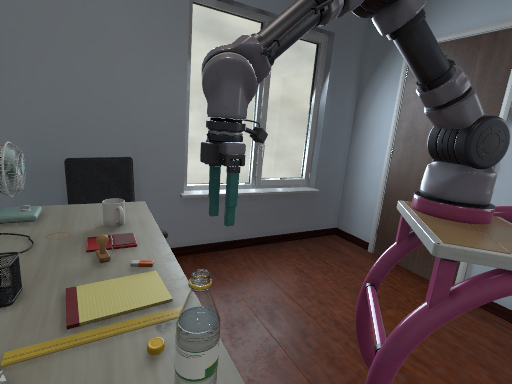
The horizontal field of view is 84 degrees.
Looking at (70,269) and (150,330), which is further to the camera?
(70,269)

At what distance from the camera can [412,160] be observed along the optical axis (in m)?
2.590

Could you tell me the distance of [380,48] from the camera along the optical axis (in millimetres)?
2841

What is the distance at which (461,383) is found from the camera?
1.451 metres

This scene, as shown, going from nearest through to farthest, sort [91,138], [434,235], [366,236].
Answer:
1. [434,235]
2. [91,138]
3. [366,236]

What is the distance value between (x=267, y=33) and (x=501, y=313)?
8.508ft

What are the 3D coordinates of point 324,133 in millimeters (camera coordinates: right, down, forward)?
(728, -621, 3022)

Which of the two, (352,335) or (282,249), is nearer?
(352,335)

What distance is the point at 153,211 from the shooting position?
2.354 metres

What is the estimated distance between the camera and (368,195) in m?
3.024

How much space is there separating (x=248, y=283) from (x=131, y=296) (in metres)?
1.624

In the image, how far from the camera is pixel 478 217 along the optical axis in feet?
2.190

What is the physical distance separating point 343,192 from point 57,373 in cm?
318.3

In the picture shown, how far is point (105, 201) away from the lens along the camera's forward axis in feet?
3.640

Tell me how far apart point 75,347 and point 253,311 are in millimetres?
1480

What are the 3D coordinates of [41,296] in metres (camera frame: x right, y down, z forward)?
(-0.492, 0.240, 0.653)

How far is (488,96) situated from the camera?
6.802 feet

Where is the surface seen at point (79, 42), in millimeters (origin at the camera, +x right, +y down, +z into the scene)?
(-1158, -981, 1867)

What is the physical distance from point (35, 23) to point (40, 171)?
91.9cm

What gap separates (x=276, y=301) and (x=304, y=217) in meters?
1.317

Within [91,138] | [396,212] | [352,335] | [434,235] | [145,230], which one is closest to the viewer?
[434,235]

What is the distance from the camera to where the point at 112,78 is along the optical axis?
2.001 meters

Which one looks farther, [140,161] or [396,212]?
[396,212]
